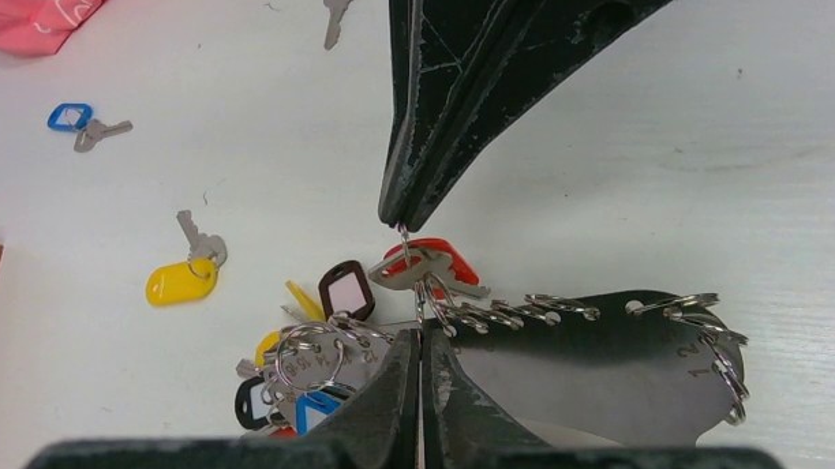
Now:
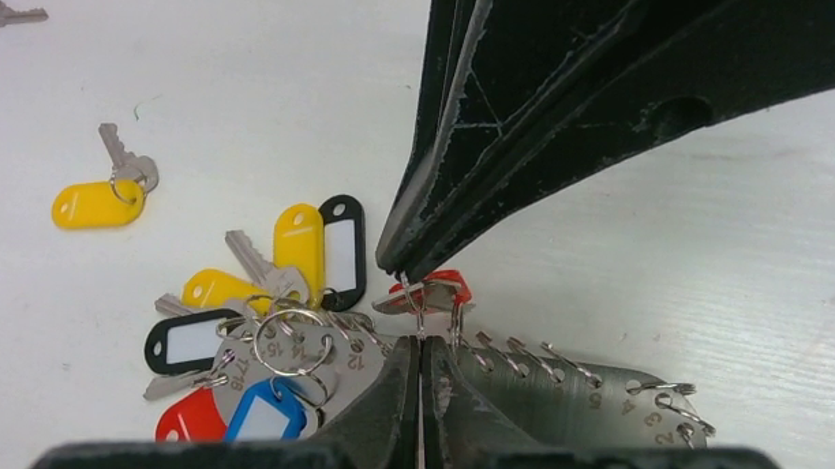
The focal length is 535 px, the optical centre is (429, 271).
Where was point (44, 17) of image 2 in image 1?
[130, 127]
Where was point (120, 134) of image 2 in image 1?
[194, 218]
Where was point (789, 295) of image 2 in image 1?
[821, 297]
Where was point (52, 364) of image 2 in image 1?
[155, 424]
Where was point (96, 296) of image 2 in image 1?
[184, 362]
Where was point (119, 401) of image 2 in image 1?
hidden
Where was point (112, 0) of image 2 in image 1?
[180, 104]
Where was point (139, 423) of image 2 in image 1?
out of view
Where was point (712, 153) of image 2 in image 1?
[726, 163]
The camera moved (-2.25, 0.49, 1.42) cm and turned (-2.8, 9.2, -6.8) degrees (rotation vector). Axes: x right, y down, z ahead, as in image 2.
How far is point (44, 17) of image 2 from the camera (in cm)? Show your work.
In image 1: (130, 127)
Lens distortion: small
Without the rotation = (130, 127) rotated by (2.8, -9.2, 6.8) degrees = (23, 36)
Disparity in x = 23 - 44 = -21 px
Pixels from centre = 23 - 429 = -406 px
Depth = (focal length · move right - pixels from centre · move ahead) / disparity = (535 · (-2.25) - (-406) · 1.42) / (-21) = (-1203.75 - (-576.52)) / (-21) = -627.23 / (-21) = 29.9 cm
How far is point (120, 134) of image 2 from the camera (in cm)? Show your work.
In image 1: (194, 218)
Lens distortion: small
Without the rotation = (194, 218) rotated by (2.8, -9.2, 6.8) degrees = (91, 150)
Disparity in x = 91 - 120 = -29 px
Pixels from centre = 91 - 429 = -338 px
Depth = (focal length · move right - pixels from centre · move ahead) / disparity = (535 · (-2.25) - (-338) · 1.42) / (-29) = (-1203.75 - (-479.96)) / (-29) = -723.79 / (-29) = 25.0 cm
